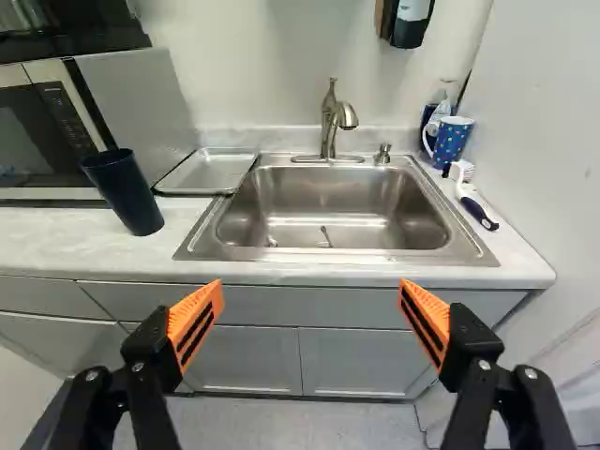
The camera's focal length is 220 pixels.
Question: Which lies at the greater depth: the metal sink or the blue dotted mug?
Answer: The metal sink is further away.

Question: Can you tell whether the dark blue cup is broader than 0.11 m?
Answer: No

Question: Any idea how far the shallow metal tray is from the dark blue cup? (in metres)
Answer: Estimated: 0.319 m.

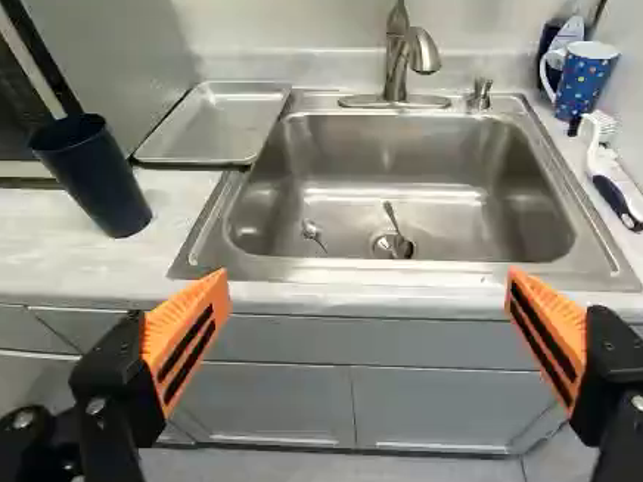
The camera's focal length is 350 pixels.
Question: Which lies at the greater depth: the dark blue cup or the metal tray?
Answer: The metal tray is further away.

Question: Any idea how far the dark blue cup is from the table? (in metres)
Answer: Estimated: 0.181 m.

